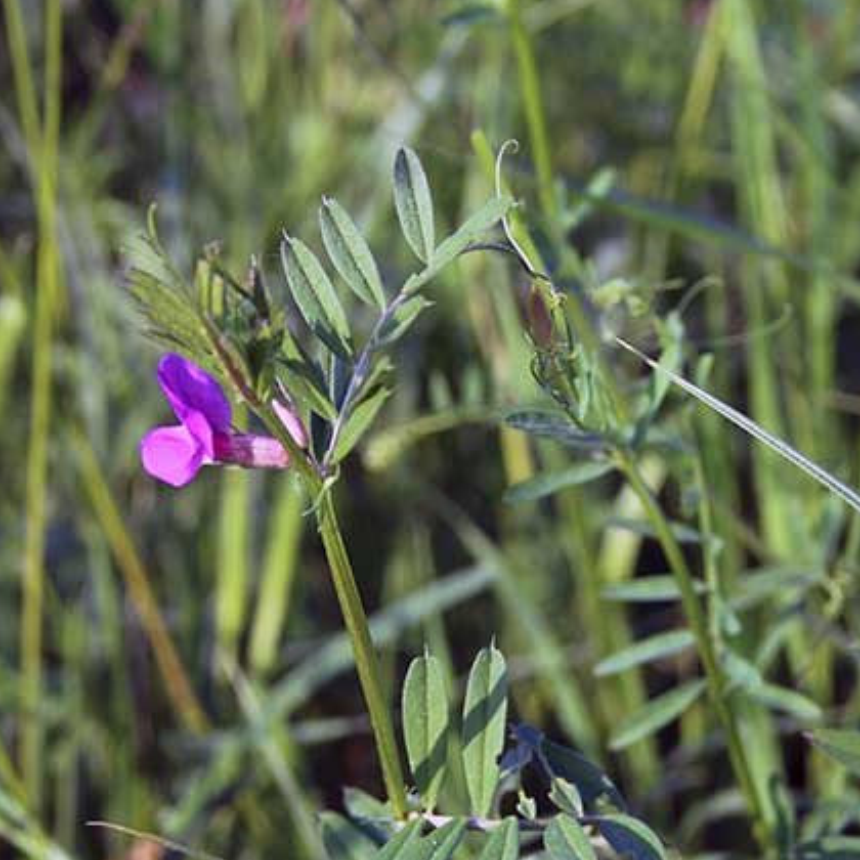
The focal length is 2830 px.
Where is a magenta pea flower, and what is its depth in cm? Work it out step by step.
Location: (207, 428)
Edges: (150, 431), (302, 445)
Size in the image = √((302 - 150)² + (445 - 431)²) = 153 px
Real size ≈ 2.0 cm
Distance from the camera = focal length × real size / size in the image = 2830 × 2.0 / 153 = 37.0 cm
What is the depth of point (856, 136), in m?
0.626
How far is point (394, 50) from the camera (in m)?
0.666
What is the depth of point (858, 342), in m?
0.653
